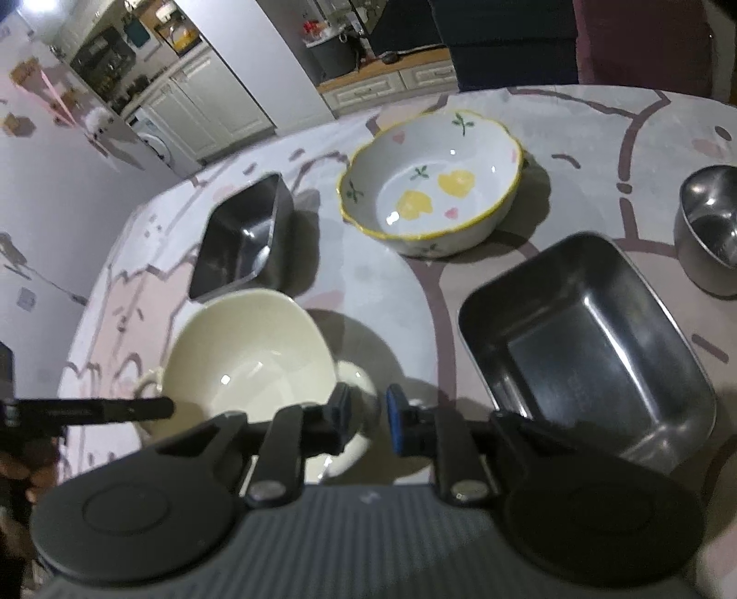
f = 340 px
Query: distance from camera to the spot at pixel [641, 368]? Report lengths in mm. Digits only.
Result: 152
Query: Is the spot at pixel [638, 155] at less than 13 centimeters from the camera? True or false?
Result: false
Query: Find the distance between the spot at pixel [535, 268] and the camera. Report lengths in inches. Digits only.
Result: 6.9
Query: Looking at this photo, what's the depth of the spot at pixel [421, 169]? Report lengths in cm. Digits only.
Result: 29.4
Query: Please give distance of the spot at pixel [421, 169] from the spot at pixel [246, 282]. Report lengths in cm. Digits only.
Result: 18.5
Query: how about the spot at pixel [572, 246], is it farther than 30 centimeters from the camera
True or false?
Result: false
